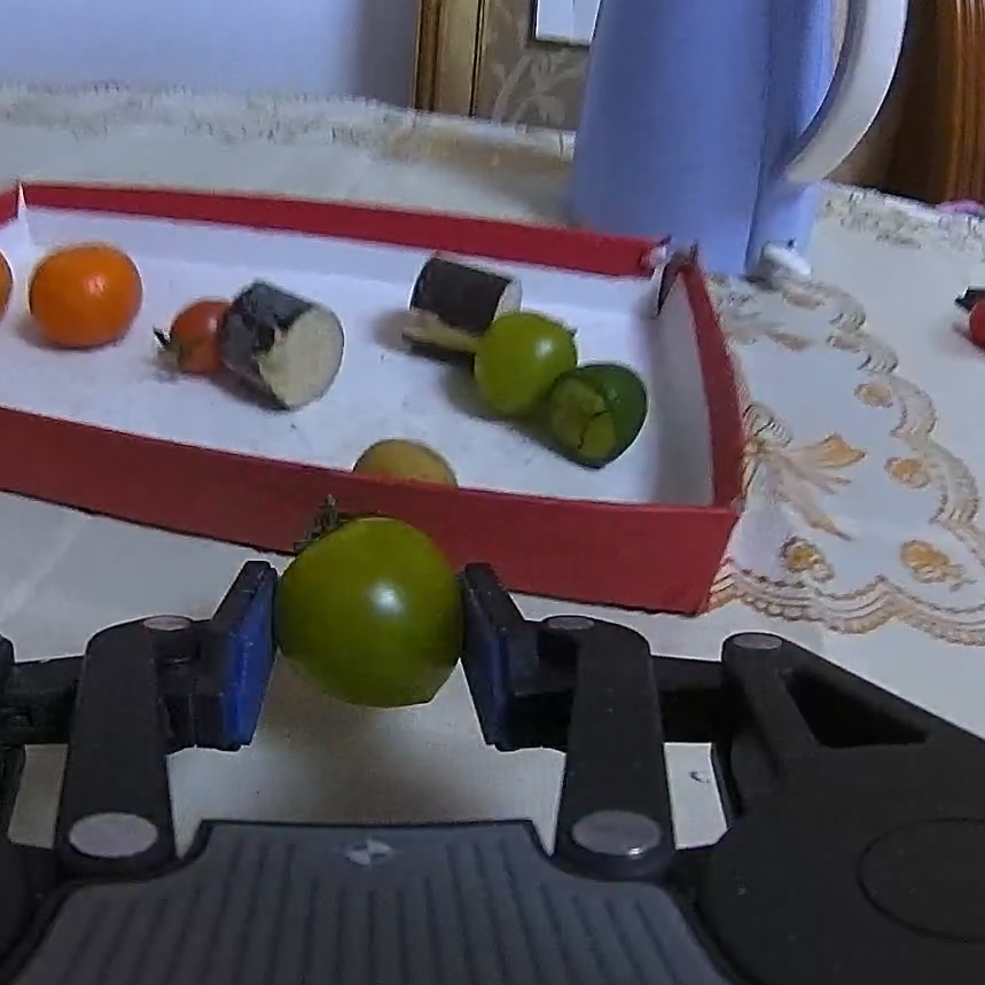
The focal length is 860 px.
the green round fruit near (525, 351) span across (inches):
1.4
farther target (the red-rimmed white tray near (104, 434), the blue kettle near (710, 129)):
blue kettle
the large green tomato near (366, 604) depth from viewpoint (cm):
12.3
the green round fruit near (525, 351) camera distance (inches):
11.0
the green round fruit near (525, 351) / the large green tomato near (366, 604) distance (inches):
6.7
